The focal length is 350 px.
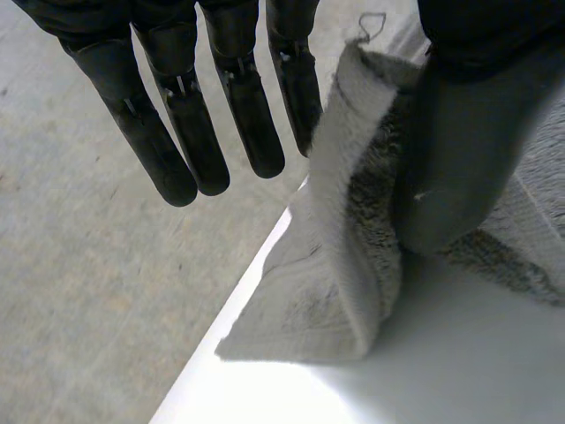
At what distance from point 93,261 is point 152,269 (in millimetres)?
92

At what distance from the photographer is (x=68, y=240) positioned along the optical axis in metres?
0.548

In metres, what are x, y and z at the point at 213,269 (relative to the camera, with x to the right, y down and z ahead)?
(-0.124, 0.097, 0.613)

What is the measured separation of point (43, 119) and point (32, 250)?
0.702 feet

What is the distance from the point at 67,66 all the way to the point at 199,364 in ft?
1.764

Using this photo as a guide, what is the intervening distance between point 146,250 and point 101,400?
23.8cm

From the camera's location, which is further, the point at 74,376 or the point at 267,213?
the point at 267,213

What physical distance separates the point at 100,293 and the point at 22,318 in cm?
10.8

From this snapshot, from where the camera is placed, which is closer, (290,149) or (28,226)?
(28,226)

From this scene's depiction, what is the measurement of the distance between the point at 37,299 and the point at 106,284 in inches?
3.80

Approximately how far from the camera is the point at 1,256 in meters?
0.517

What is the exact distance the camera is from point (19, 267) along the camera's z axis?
523 mm

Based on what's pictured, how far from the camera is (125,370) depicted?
1.790 ft

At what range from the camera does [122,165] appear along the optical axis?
59.2 cm

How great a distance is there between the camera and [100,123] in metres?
0.591

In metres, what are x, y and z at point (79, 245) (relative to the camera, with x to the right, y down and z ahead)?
(-0.328, 0.049, 0.552)

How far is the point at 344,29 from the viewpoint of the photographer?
79.3cm

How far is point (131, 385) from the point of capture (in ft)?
1.787

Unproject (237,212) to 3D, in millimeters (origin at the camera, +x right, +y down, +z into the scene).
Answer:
(-84, -5, 643)

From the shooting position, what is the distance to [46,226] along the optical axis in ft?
1.778

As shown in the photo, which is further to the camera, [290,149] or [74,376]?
[290,149]
